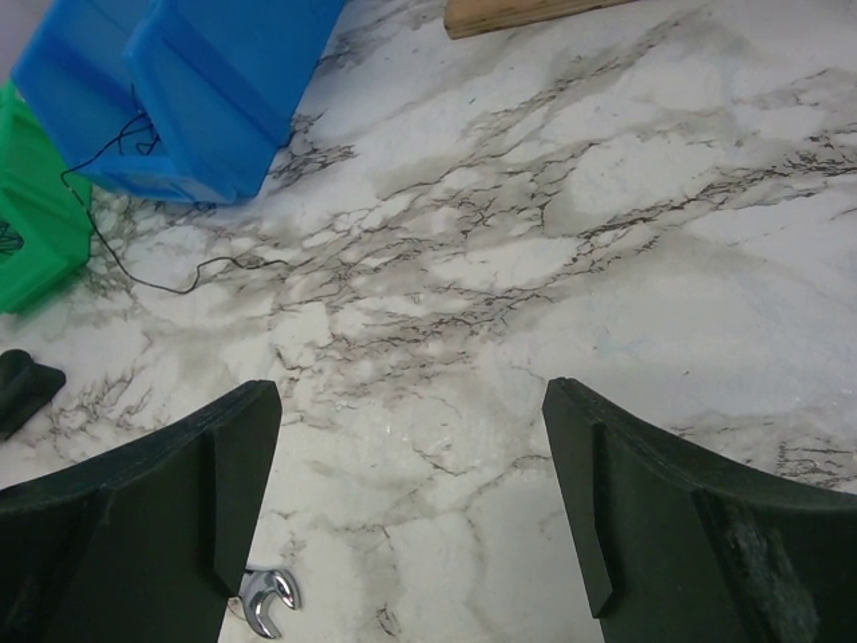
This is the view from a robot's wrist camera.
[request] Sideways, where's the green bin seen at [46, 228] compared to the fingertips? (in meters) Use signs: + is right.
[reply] -0.292
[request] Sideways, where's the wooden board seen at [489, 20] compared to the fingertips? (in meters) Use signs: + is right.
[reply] +0.042
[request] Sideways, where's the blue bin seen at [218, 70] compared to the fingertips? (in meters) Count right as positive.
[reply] -0.121
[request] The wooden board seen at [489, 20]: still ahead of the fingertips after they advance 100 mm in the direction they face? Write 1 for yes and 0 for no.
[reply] 1
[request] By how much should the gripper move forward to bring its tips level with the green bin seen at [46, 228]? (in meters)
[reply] 0.239
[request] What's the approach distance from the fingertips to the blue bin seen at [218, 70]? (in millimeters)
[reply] 241
